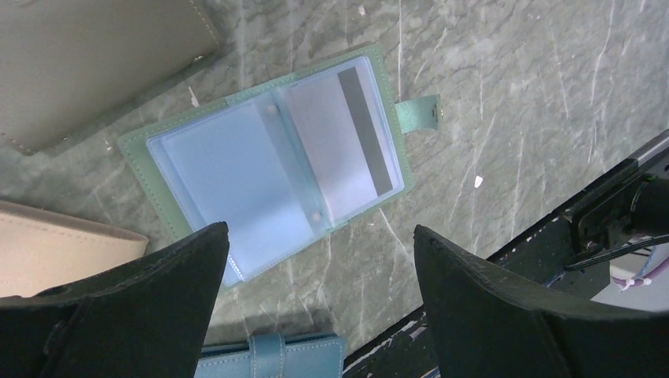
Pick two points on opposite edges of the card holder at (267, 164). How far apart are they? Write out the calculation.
Physical size ≈ 15.9 cm
Edge pixels: (163, 220), (390, 94)
Apparent size = sqrt((390 - 163)^2 + (220 - 94)^2) = 260 px
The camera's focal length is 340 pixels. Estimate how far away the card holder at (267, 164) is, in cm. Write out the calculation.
Depth = focal length * physical size / apparent size = 340 * 15.9 / 260 = 20.8 cm
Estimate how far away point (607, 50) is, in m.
0.315
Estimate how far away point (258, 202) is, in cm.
19.8
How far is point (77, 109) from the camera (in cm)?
15.2
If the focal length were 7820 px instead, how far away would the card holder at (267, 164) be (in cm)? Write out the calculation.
Depth = focal length * physical size / apparent size = 7820 * 15.9 / 260 = 478.2 cm
